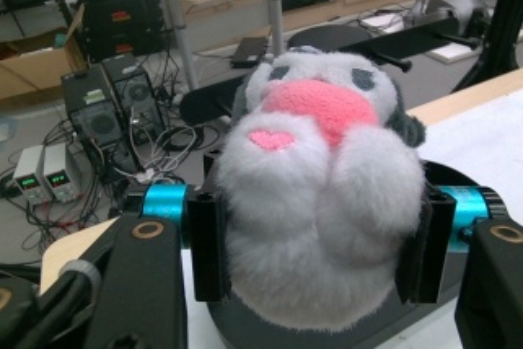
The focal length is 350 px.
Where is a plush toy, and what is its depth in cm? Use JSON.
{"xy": [321, 173], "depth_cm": 7.0}
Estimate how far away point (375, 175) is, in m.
0.067
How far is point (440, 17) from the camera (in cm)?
216.4
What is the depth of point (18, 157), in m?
1.748
